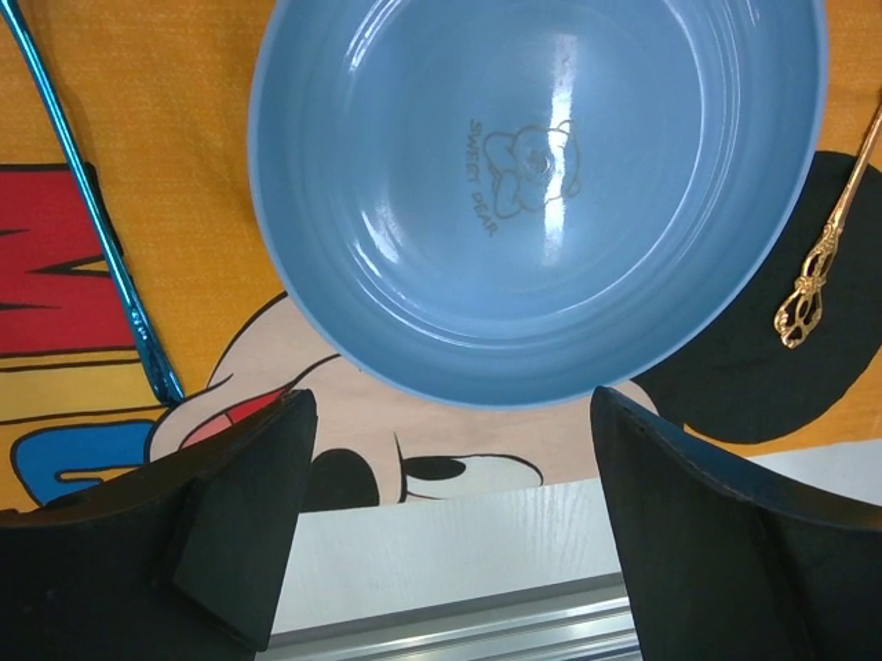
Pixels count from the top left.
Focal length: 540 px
lateral offset of the bowl at column 538, row 181 from the gripper fingers? Right: 33 millimetres
For alignment with the thin blue stick at column 90, row 207, what lateral step should the arm take? Left: 126 millimetres
